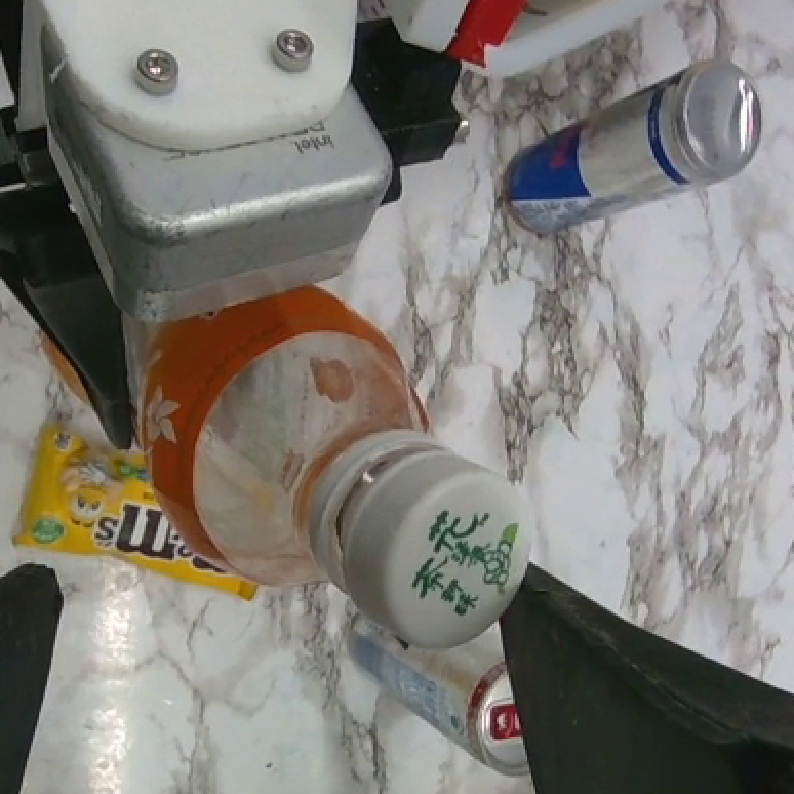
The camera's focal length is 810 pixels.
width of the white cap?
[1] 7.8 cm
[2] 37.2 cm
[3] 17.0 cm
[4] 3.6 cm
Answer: 4
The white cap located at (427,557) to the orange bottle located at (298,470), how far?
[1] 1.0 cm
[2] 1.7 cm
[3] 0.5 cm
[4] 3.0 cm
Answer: 4
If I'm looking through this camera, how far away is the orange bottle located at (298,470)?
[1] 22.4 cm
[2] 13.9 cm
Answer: 2
